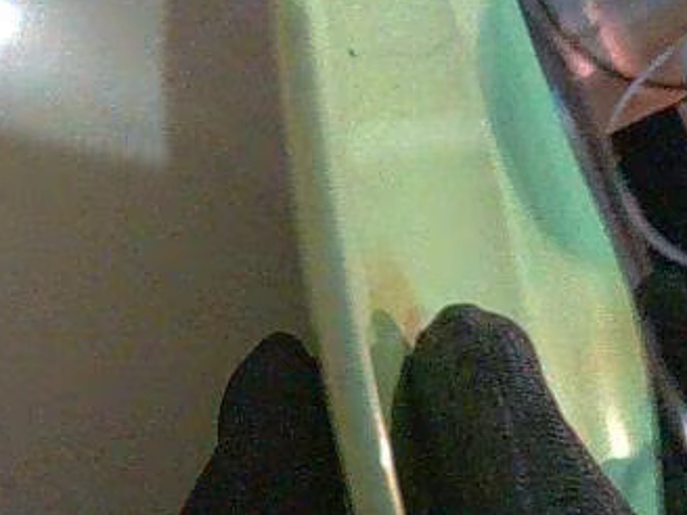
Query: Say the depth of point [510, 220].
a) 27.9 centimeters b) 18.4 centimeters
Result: b
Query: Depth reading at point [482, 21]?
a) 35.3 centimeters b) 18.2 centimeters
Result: b
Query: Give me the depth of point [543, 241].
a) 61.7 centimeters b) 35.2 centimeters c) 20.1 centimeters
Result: c
